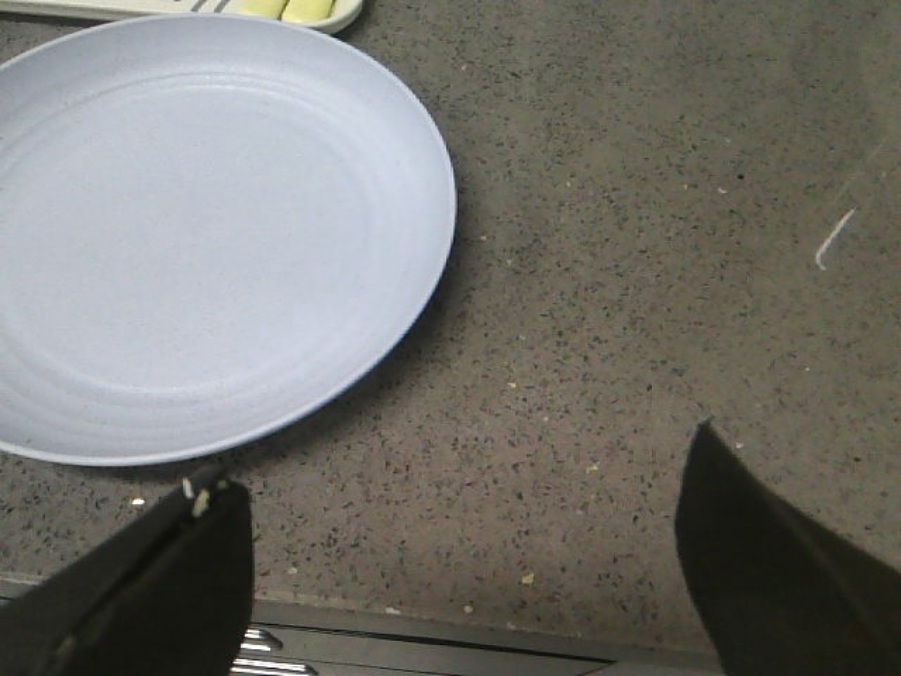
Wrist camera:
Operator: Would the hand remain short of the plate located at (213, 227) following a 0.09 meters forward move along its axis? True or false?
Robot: True.
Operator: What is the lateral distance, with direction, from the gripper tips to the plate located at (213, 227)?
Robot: Left: 0.106 meters.
